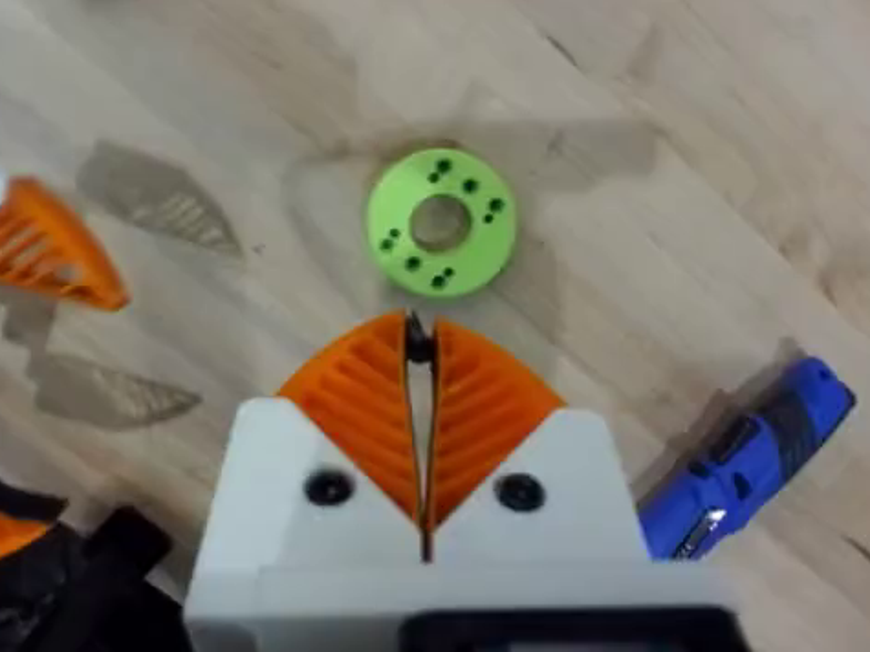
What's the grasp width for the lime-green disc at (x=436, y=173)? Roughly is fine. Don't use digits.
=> Three inches.
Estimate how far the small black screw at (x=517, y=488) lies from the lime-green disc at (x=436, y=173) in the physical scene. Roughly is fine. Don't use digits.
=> Twelve inches.
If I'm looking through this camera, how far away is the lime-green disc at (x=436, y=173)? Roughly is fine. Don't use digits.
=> Fifteen inches.
